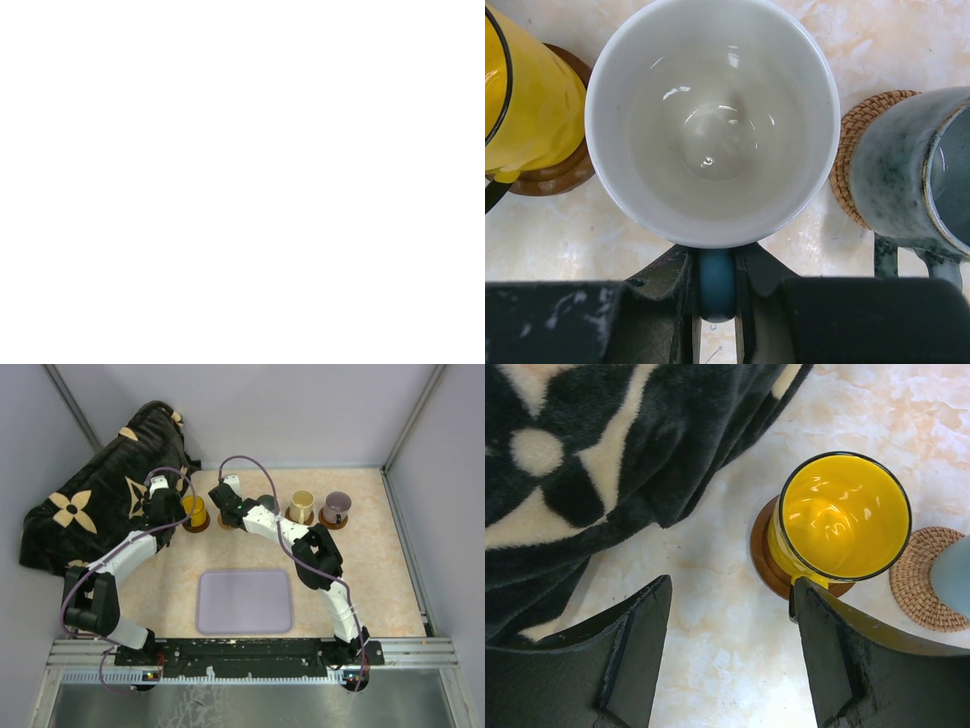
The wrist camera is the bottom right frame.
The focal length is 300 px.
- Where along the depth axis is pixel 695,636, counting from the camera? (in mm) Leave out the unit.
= 269
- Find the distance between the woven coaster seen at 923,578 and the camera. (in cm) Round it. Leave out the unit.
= 28
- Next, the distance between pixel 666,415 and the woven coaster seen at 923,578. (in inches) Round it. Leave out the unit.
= 10
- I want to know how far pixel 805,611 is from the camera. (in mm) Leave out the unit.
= 127
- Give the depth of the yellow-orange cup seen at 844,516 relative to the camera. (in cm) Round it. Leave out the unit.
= 27
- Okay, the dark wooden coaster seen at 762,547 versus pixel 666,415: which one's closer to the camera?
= pixel 666,415
